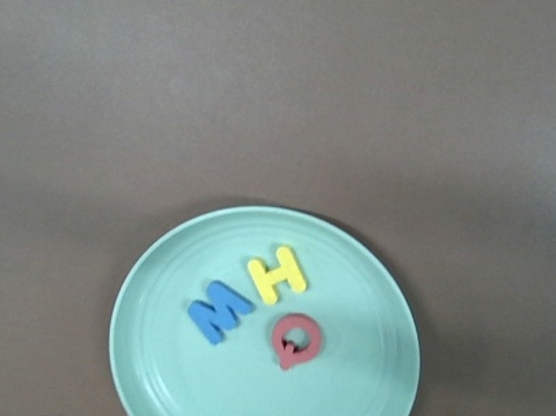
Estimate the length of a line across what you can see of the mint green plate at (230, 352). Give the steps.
Actual size: about 19.7 cm
Opposite edges: (110, 352), (418, 352)
Size in the image = 418 - 110 = 308 px
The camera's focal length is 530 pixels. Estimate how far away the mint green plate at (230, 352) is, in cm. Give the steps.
Depth = focal length * actual size / size in the image = 530 * 19.7 / 308 = 33.9 cm
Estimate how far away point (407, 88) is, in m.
0.316
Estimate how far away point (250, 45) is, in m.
0.323
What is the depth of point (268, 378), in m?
0.363
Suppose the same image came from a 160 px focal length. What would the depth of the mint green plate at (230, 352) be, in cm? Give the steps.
Depth = focal length * actual size / size in the image = 160 * 19.7 / 308 = 10.2 cm
